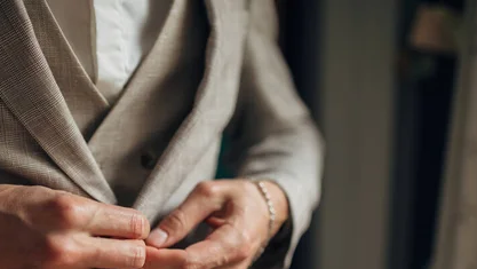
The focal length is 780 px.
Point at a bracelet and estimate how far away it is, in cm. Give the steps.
Location: (271, 215)
Opposite edges: (254, 261), (264, 183)
Apparent size = √((264 - 254)² + (261 - 183)²) = 79 px
True size ≈ 6.0 cm
Distance = focal length × true size / apparent size = 780 × 6.0 / 79 = 59.2 cm
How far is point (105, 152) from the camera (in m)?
0.530
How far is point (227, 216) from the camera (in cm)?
55.4
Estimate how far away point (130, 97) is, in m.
0.526
